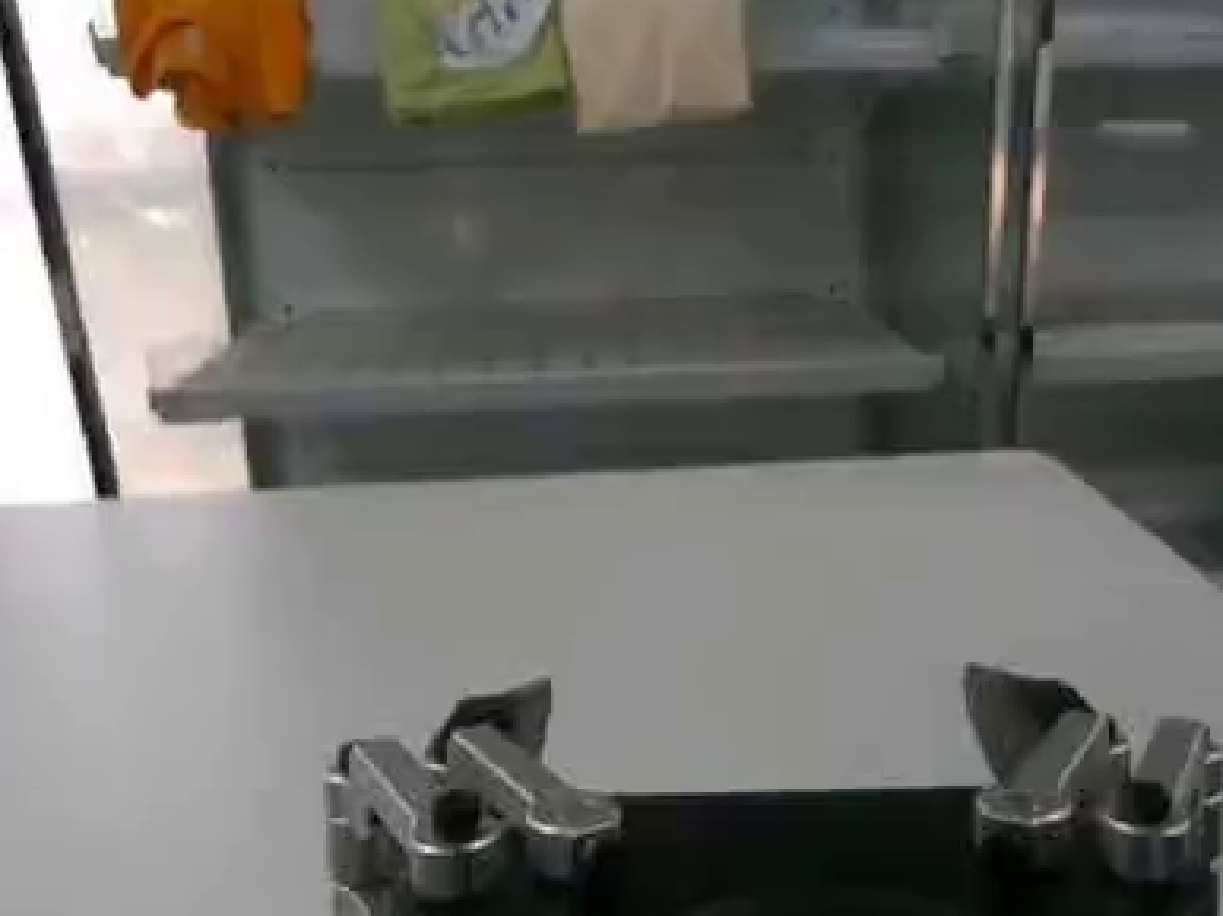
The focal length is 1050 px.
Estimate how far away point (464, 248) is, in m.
1.513
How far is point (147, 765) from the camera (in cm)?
38.8
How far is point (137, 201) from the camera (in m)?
1.649
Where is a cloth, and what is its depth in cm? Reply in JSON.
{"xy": [210, 23], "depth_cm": 104.4}
